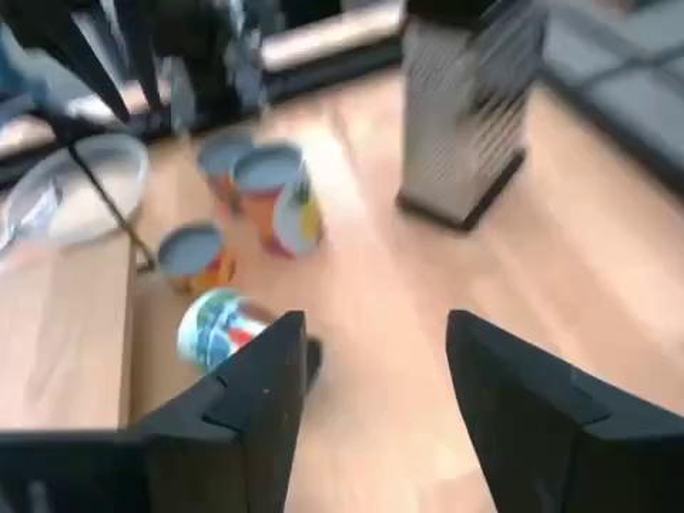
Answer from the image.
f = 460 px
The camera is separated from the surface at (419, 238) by 0.42 metres.
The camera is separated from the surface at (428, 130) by 0.36 metres.
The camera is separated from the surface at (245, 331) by 0.31 metres.
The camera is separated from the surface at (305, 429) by 0.32 metres.
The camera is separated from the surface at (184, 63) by 0.54 metres.
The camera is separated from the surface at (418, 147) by 0.38 metres.
